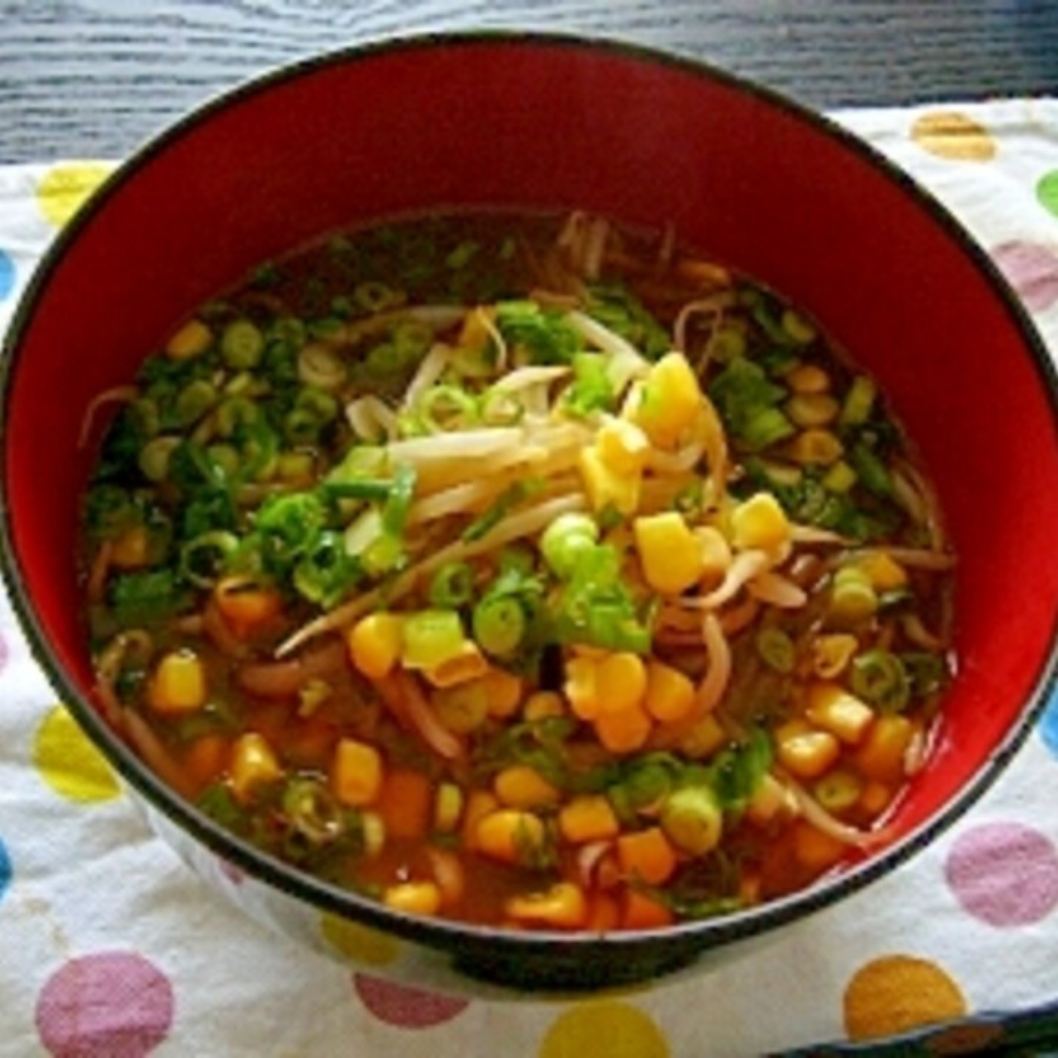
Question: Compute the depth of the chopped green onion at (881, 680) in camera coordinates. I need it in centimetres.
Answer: It's about 43.6 centimetres away.

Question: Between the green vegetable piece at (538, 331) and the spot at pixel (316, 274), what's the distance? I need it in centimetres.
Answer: I get 4.1 centimetres.

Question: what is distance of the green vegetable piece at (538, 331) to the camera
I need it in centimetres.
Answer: Roughly 45.0 centimetres.

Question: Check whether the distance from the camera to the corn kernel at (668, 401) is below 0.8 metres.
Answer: yes

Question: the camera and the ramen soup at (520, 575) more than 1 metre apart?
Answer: no

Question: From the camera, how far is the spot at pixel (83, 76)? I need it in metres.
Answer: About 0.530 metres from the camera.

